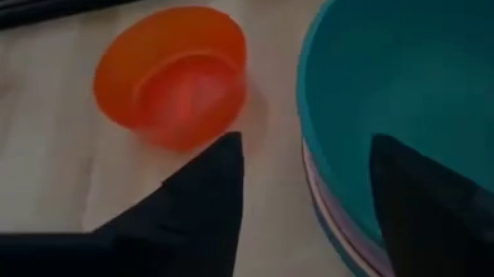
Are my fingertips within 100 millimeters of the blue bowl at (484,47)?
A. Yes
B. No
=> B.
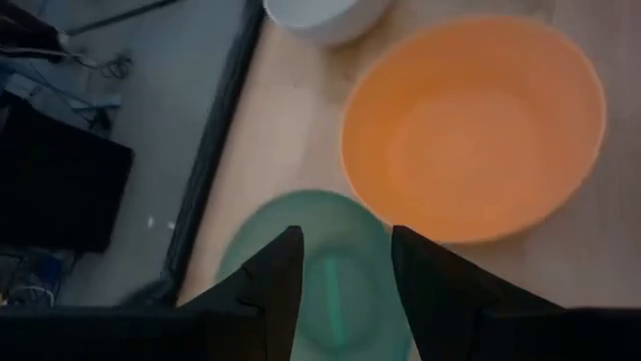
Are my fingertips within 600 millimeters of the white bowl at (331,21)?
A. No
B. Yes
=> B.
